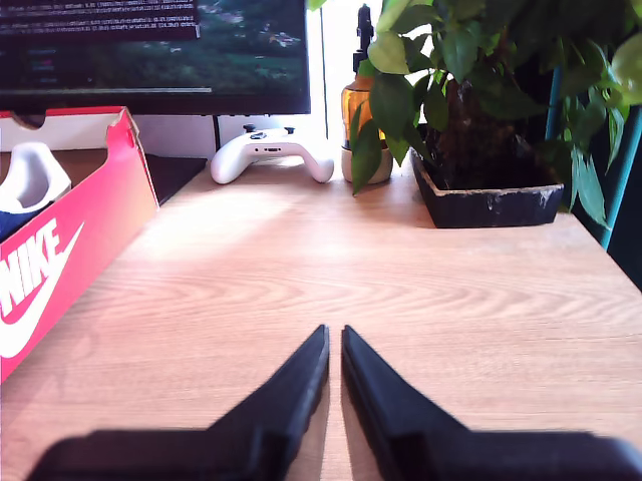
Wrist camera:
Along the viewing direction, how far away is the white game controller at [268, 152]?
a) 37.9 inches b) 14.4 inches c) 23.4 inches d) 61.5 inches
c)

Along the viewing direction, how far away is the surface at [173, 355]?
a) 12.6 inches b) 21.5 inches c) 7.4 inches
a)

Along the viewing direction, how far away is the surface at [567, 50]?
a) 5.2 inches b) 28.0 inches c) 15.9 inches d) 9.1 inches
c)

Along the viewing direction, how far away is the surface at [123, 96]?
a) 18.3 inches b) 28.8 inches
a)

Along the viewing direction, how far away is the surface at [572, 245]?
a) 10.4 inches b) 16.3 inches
b)

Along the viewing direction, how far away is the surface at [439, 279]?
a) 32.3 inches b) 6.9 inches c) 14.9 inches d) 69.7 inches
c)

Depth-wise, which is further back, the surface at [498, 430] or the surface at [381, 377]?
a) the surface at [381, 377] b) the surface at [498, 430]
b)

